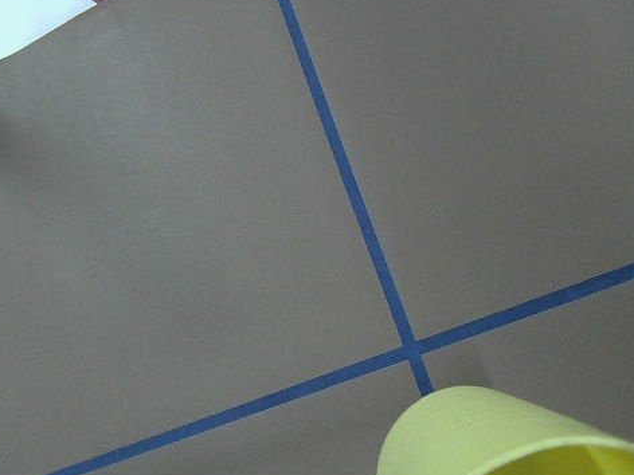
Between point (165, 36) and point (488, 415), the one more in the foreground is point (488, 415).
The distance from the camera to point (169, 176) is 22 inches.
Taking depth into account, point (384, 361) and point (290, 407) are 3 inches apart.
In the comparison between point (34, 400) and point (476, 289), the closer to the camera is point (476, 289).
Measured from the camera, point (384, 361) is 18 inches away.
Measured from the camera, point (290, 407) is 19 inches away.
